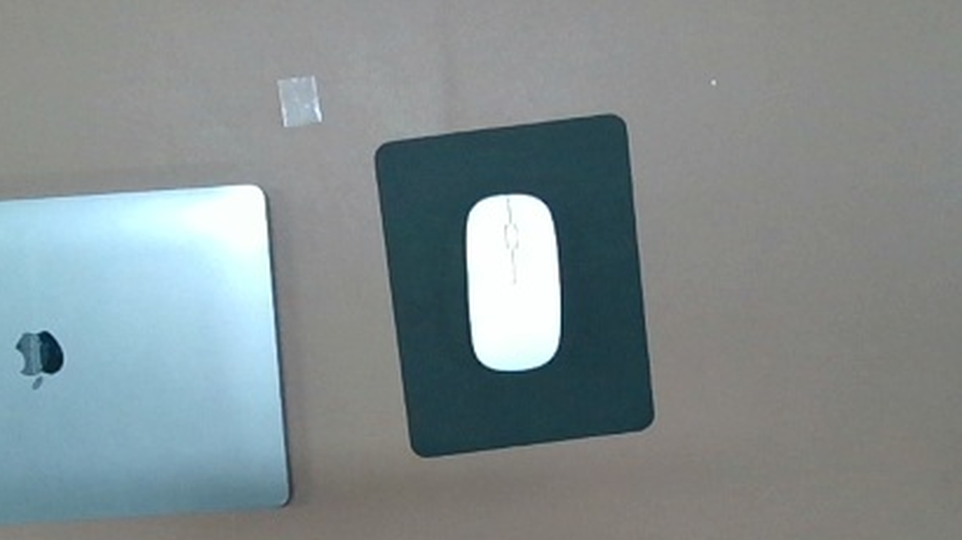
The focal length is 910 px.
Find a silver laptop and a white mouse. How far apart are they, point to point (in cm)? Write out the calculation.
Silver laptop: pixel (29, 358), depth: about 59.1 cm
White mouse: pixel (507, 233), depth: about 59.2 cm
Offset in the image plane: about 32.2 cm
Depth offset = 59.2 - 59.1 = 0.1 cm
Distance = sqrt(offset in the image plane^2 + depth offset^2) = sqrt(32.2^2 + 0.1^2) = 32.2 cm
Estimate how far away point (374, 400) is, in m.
0.606
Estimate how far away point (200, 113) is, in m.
0.583
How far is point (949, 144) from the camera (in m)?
0.587
